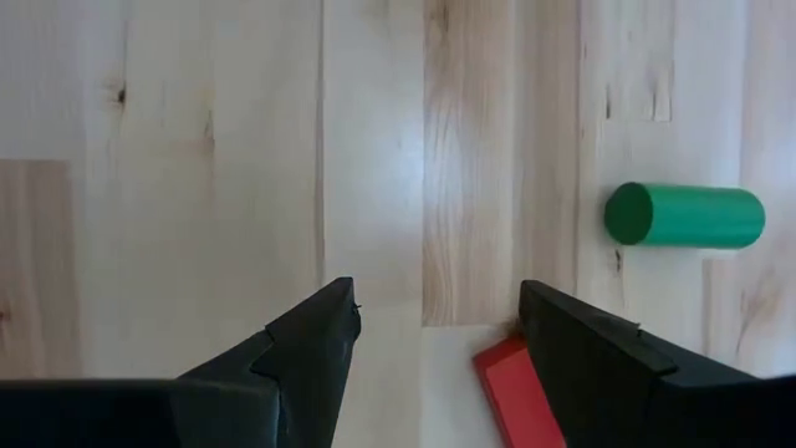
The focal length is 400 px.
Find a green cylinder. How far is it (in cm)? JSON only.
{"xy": [684, 215], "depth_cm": 17.6}
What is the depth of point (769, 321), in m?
0.224
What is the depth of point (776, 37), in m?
0.215
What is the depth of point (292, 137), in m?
0.169
